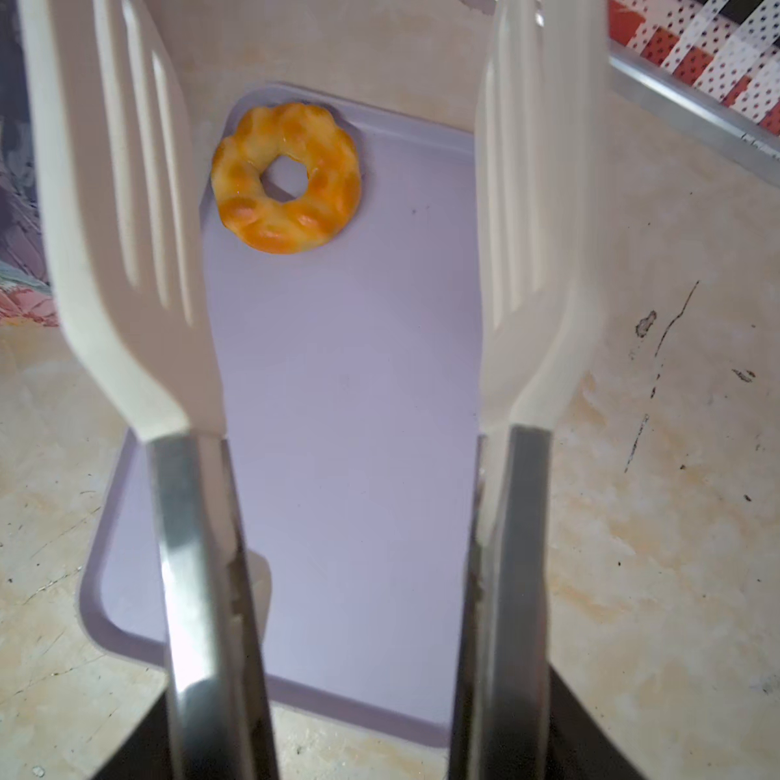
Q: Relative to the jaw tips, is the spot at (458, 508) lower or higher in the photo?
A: Higher.
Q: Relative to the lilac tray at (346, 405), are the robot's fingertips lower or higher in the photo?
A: Lower.
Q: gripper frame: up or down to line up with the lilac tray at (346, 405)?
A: Down.
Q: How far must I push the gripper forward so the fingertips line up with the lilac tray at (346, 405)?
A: 19.9 centimeters.
